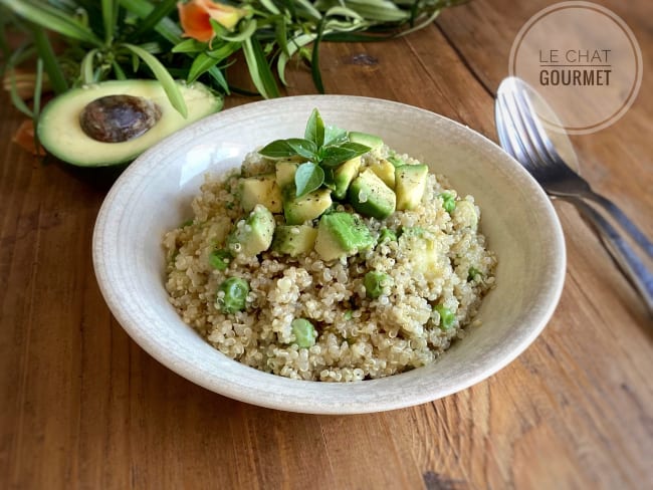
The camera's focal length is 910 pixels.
Question: real length of the bowl rim? Use a full sentence.
Answer: Measured along its longest side, the bowl rim is about 7.4 inches.

Question: real length of the avocado half? Use a full sentence.
Answer: Measured along its longest side, the avocado half is about 4.0 inches.

Question: Width of the basil sprig please. Use a full sentence.
Answer: The physical width of the basil sprig comes out to 1.8 inches.

Question: To pick up the diced avocado cube seen at column 342, row 236, how wide is it across? Use a full sentence.
Answer: The real width of the diced avocado cube seen at column 342, row 236 is roughly 0.9 inches.

Question: Which one is more distant from the lens: the diced avocado cube seen at column 342, row 236 or the silver fork seen at column 568, row 182? Use a full sentence.
Answer: Of the diced avocado cube seen at column 342, row 236 and the silver fork seen at column 568, row 182, the one with the larger depth is the silver fork.

Question: Say which is more distant from the camera: the basil sprig or the avocado half. Use a full sentence.
Answer: Between the basil sprig and the avocado half, the object deeper in the scene is the avocado half.

